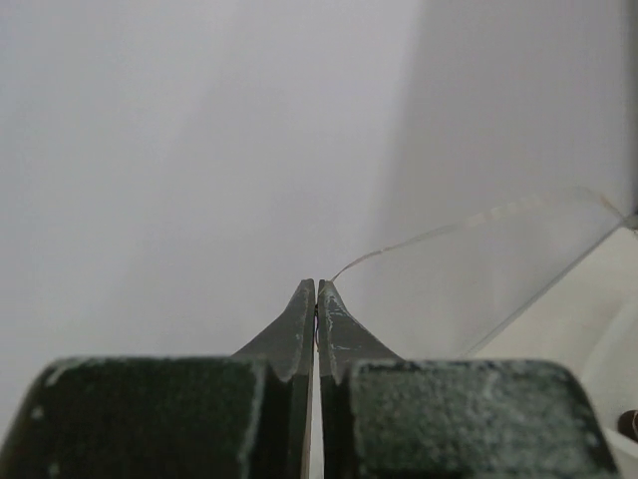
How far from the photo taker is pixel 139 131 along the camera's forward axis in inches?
14.33

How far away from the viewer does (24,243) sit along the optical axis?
361 millimetres

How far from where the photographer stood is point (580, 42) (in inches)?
21.59

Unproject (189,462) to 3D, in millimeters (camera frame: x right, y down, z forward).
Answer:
(-10, 17, 30)

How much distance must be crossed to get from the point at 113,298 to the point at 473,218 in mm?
488

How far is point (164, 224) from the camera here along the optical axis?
15.91 inches

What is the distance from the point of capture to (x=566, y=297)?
66.8cm

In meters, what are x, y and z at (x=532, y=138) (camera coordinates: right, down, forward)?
(0.312, -0.155, 0.574)

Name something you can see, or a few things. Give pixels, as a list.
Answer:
- thin wire (420, 239)

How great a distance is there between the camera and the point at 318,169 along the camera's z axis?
451 millimetres

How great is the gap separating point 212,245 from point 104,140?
5.83 inches

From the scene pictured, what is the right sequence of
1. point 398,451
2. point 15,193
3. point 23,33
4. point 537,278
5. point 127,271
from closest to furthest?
1. point 398,451
2. point 23,33
3. point 15,193
4. point 127,271
5. point 537,278

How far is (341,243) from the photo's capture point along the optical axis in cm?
50.2

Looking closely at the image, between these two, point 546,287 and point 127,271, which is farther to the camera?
point 546,287

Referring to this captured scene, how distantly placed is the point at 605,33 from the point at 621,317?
0.41 m

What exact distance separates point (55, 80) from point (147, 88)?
0.07 meters

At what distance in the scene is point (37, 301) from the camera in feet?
1.26

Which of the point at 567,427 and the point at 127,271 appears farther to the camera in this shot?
the point at 127,271
